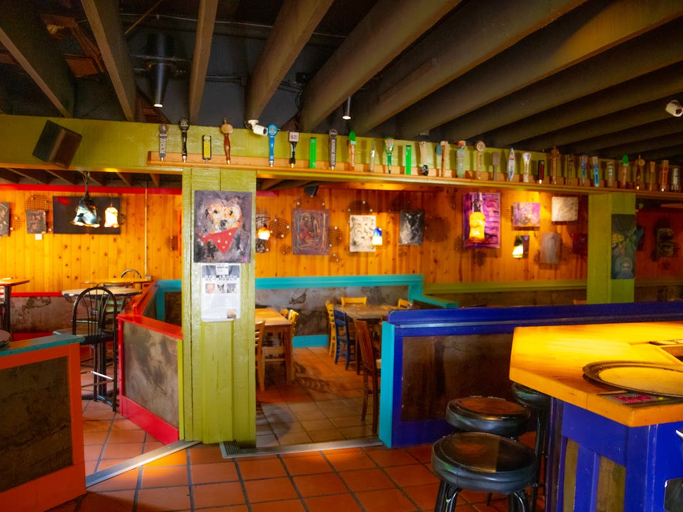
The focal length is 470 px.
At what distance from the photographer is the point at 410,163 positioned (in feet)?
14.1

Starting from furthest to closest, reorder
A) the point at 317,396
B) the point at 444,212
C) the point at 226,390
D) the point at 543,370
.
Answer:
the point at 444,212 > the point at 317,396 > the point at 226,390 > the point at 543,370

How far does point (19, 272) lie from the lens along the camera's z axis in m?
7.60

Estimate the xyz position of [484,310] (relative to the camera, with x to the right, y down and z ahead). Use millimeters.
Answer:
(1267, 479, 4190)

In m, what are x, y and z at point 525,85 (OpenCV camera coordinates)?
(1.07, -1.00, 2.77)

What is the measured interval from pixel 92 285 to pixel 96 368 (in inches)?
112

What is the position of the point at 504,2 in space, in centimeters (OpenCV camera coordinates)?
(75, -116, 217)

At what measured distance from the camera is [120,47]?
2.55 meters

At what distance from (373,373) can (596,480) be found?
8.39 feet

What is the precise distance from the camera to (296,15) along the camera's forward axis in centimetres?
216

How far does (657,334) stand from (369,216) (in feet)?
18.3

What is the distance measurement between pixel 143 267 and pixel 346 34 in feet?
19.8

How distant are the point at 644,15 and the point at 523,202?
23.5 feet

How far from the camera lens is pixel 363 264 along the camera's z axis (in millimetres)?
8397

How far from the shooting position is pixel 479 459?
200cm

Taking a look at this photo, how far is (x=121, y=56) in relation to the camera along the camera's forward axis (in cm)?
260

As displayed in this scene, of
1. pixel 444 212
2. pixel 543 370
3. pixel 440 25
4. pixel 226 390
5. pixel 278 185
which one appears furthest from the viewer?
pixel 444 212

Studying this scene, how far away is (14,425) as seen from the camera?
2.72 m

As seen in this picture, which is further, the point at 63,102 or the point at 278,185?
the point at 278,185

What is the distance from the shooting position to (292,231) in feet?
26.4

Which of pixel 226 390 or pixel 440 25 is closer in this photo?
pixel 440 25

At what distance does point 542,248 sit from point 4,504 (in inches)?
352

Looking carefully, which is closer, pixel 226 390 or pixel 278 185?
pixel 226 390
